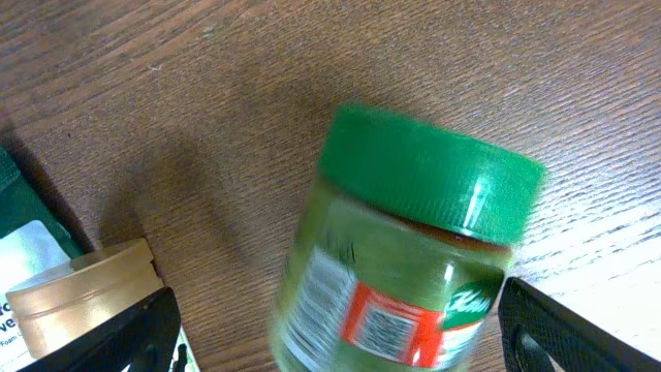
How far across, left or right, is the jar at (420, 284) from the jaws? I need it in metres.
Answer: 0.024 meters right
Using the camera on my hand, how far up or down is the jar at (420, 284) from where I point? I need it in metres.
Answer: 0.011 meters up
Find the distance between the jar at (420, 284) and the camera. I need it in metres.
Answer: 0.087 meters
